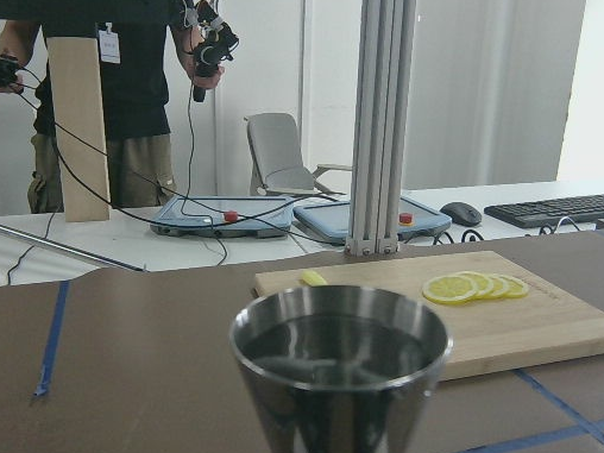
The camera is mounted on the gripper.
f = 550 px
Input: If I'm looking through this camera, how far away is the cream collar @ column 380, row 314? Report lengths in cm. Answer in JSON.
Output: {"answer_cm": null}
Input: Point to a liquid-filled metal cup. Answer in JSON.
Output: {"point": [340, 377]}
